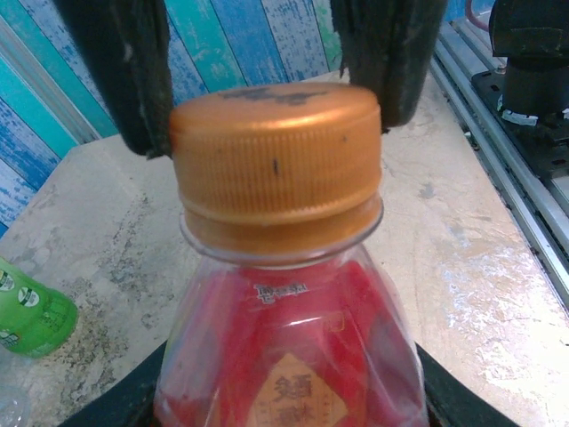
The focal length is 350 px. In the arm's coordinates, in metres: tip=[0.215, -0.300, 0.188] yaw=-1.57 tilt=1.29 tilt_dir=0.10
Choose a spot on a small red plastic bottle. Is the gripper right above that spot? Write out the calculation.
Small red plastic bottle: at (289, 357)
Spot straight below the gripper: below the picture
Gap right in the picture ≈ 0.013 m
Gap up in the picture ≈ -0.023 m (measured parallel to the ground, though from here the point appears above the landing spot)
Picture right, in the arm's axes = (cos(yaw), sin(yaw)) = (cos(-1.57), sin(-1.57)) = (0.001, -1.000)
Picture up, in the arm's axes = (-sin(yaw), cos(yaw)) = (1.000, 0.001)
Move = gap right × picture right + gap up × picture up = 0.013 × (0.001, -1.000) + (-0.023) × (1.000, 0.001) = (-0.023, -0.013) m
Target = tip + move = (0.215, -0.300) + (-0.023, -0.013) = (0.192, -0.313) m
Distance to move = √((-0.023)² + (-0.013)²) = 0.026 m
Lined up (within 0.02 m)? 0.026 ≥ 0.02, so no
